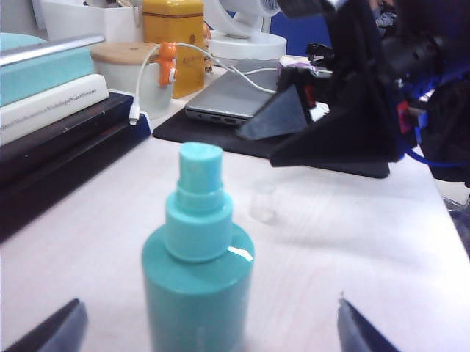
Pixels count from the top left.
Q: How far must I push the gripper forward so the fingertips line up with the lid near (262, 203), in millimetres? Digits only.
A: 174
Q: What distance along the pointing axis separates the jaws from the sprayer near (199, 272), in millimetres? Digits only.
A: 29
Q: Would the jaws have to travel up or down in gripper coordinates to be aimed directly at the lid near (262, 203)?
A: down
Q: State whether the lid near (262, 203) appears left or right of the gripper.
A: right
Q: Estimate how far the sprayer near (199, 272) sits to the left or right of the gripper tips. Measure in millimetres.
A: left: 7
